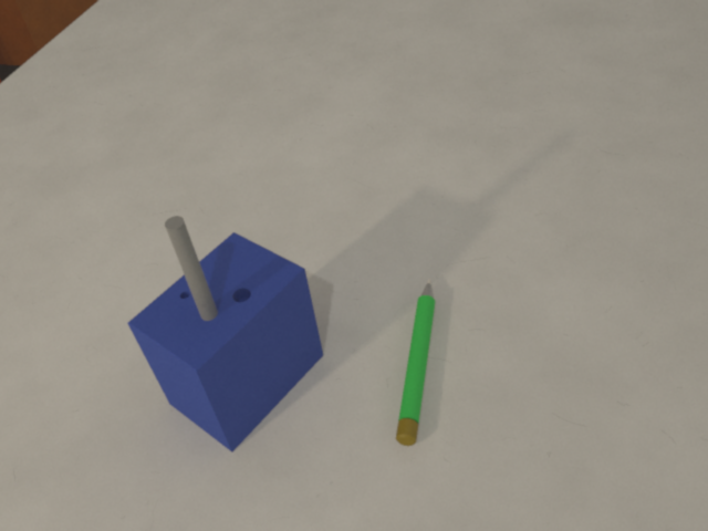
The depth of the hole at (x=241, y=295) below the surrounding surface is 0.7 cm.
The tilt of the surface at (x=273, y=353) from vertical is 0°.
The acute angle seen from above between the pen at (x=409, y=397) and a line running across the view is 80°.
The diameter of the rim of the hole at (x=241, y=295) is 0.9 cm.
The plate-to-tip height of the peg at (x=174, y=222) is 5.8 cm.
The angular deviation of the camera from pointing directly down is 45°.
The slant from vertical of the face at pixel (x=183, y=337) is 90°.
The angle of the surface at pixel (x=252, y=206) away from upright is 90°.
